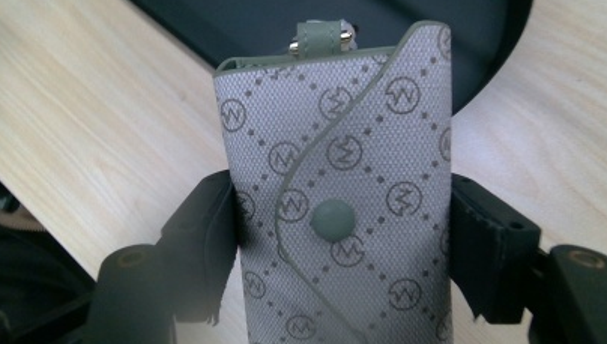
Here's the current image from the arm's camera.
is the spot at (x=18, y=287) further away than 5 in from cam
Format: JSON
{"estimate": true}
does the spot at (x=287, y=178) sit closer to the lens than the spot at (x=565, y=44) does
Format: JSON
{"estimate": true}
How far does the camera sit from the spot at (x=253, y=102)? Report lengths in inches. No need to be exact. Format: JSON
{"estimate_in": 3}
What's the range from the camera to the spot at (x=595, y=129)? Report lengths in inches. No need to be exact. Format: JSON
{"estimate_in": 7}
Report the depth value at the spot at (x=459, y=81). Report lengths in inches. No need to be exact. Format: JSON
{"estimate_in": 7}
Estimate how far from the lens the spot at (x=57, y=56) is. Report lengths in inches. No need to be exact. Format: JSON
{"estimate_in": 9}
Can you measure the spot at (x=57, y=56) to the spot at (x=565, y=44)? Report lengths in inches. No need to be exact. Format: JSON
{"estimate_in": 13}
